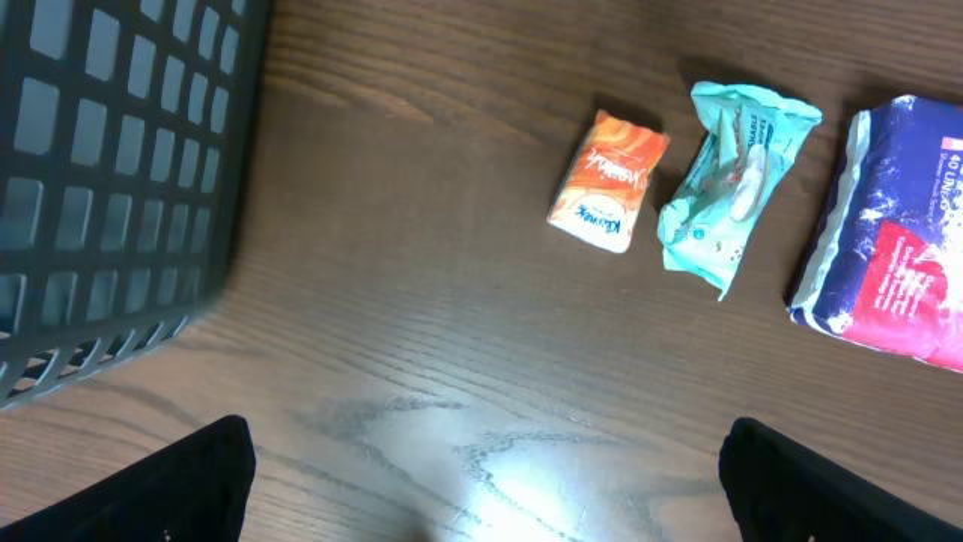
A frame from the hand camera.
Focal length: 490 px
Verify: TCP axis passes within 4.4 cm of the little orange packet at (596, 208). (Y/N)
N.
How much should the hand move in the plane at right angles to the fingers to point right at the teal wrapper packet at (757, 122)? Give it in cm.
right 15.2, up 2.8
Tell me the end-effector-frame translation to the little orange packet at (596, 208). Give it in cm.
right 6.5, down 2.0, forward 20.3
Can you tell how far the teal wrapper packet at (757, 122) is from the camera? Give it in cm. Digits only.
27.1
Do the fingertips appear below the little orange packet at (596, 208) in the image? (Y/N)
Y.
